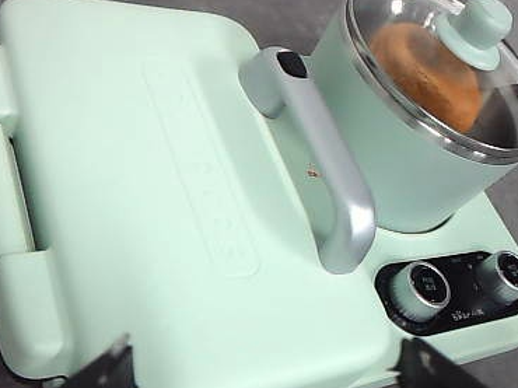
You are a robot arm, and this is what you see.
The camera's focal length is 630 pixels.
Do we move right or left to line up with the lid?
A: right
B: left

A

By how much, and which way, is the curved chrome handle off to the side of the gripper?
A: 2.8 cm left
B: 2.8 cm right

B

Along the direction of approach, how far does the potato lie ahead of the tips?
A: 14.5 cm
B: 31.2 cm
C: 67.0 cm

B

